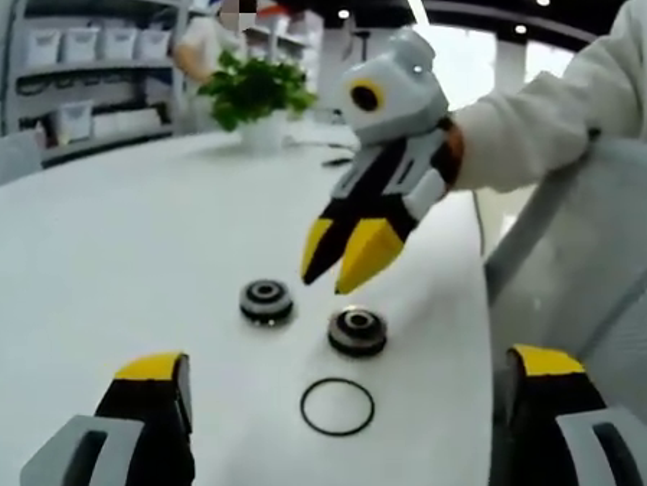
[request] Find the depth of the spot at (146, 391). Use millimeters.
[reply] 78 mm
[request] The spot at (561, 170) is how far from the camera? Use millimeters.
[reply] 259 mm
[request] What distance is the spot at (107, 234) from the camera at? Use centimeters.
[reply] 34.1 cm
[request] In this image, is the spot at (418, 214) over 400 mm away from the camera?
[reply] no
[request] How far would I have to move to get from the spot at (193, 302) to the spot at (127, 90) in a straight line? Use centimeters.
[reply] 291.5 cm
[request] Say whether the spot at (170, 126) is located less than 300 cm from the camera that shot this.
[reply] yes
